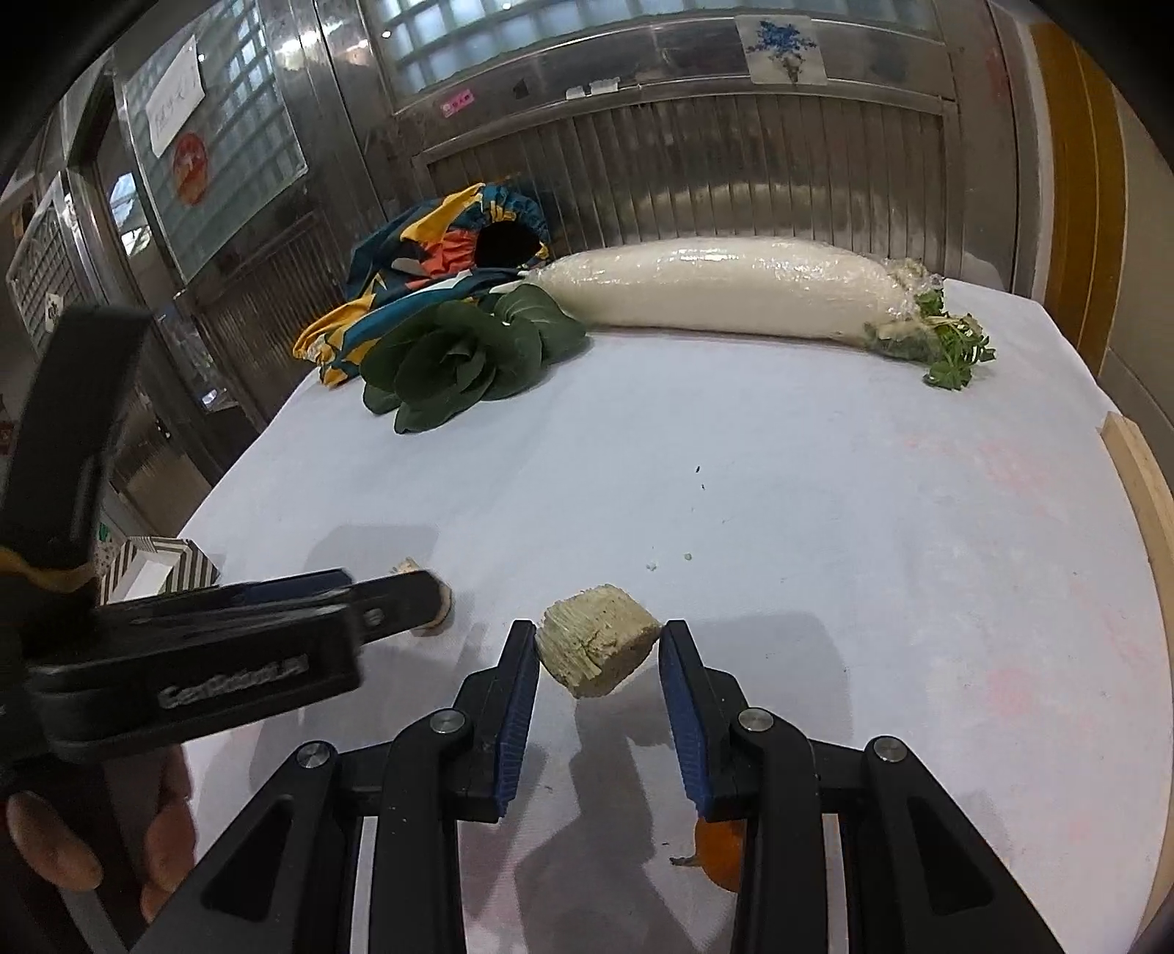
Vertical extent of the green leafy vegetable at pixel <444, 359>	6 centimeters
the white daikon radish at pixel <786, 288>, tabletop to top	6 centimeters
